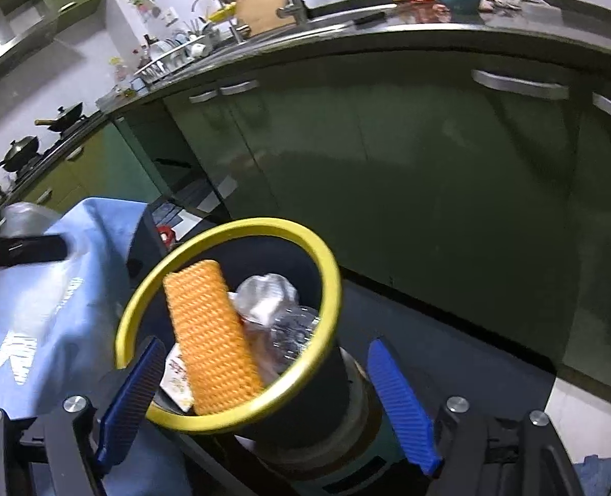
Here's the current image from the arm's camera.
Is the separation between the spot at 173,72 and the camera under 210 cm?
yes
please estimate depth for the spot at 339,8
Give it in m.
about 0.845 m
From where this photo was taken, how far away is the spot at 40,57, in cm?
about 129.8 cm
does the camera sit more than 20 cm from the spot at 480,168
yes
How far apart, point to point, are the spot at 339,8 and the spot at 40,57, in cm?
about 207.6 cm
